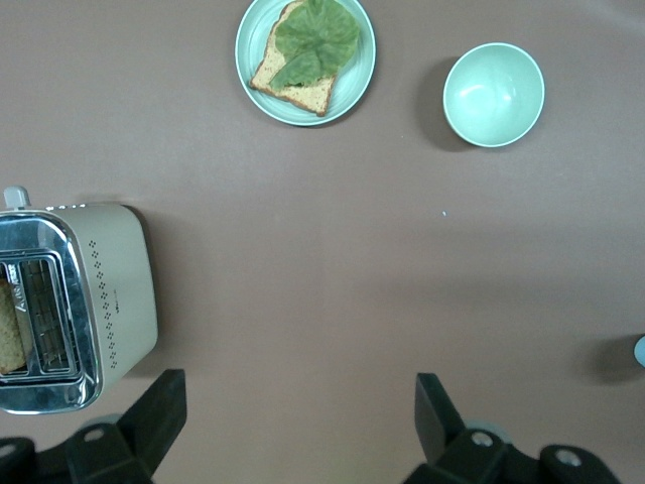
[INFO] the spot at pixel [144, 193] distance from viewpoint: 60.8cm
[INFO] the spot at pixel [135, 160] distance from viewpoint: 60.1cm
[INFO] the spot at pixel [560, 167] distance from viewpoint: 58.6cm
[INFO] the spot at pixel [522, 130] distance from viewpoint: 53.4cm
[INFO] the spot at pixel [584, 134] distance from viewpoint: 57.7cm
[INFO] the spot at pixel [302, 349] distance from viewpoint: 64.2cm
